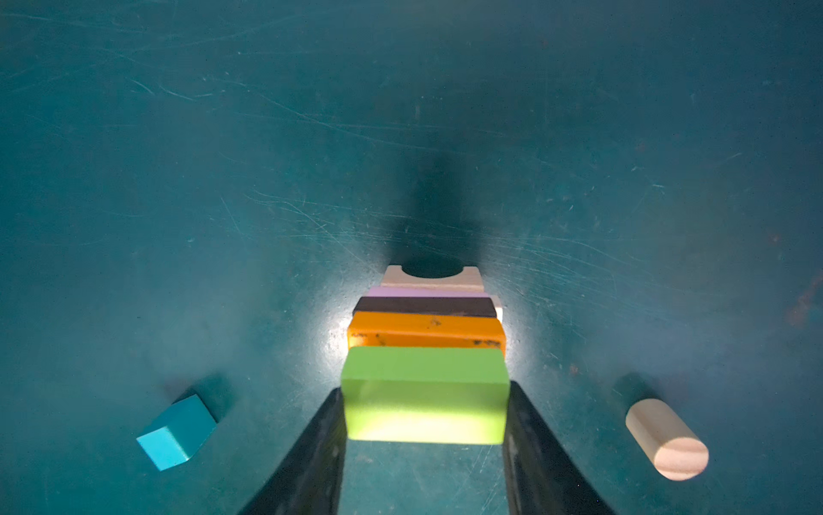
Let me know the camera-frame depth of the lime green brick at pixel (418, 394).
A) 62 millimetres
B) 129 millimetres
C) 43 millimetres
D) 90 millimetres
D
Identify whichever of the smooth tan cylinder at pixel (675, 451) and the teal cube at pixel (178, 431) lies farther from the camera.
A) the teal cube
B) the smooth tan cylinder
A
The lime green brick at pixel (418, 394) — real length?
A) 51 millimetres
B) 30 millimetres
A
